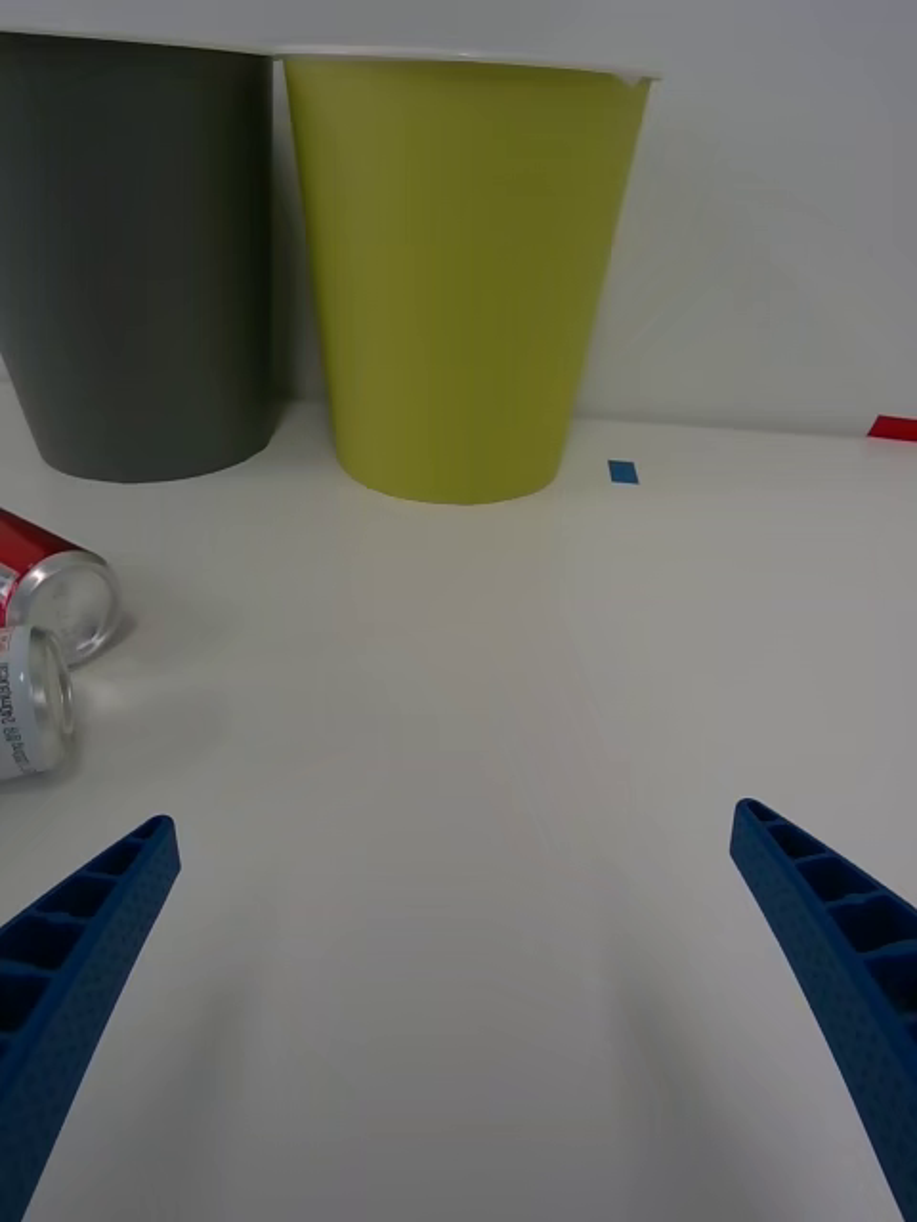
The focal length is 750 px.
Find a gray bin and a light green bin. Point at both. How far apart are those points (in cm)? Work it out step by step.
Gray bin: at (136, 258), depth: about 39.0 cm
Light green bin: at (469, 270), depth: about 38.1 cm
Difference across the image: about 17.5 cm
Depth difference = 39.0 - 38.1 = 0.9 cm
Straight-line distance = sqrt(difference across the image^2 + depth difference^2) = sqrt(17.5^2 + 0.9^2) = 17.5 cm
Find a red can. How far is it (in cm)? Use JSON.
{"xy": [50, 577], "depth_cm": 29.8}
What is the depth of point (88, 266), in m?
0.385
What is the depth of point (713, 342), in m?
0.578
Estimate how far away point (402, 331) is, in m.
0.407
